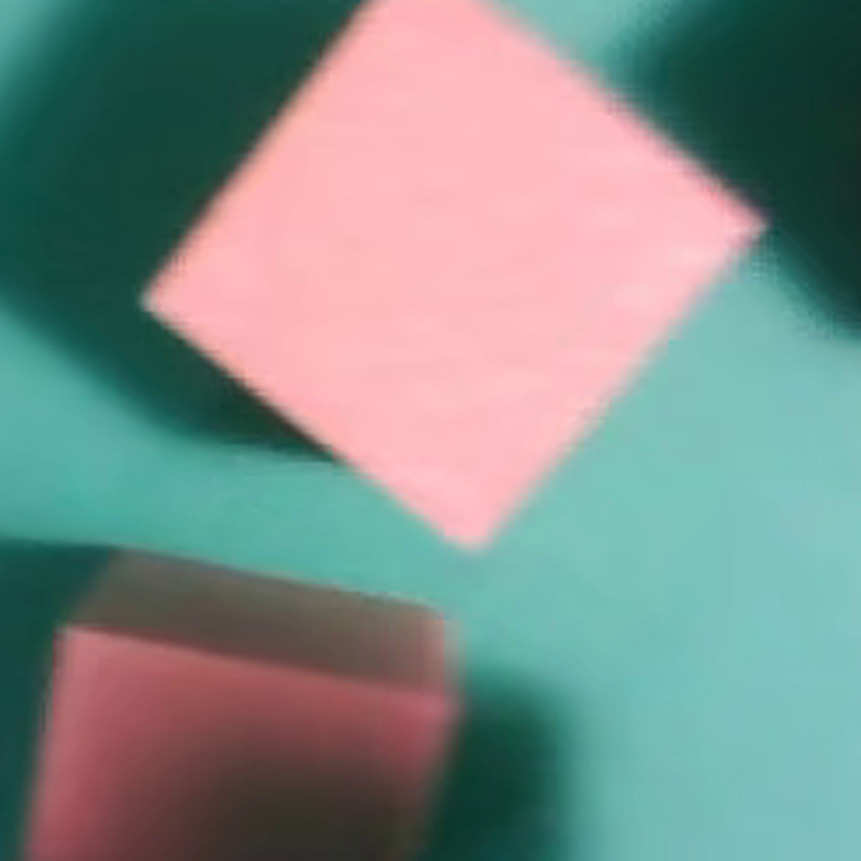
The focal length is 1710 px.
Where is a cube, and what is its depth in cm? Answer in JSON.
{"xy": [453, 246], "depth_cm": 12.0}
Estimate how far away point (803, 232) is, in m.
0.149
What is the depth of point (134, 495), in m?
0.154
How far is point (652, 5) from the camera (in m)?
0.146
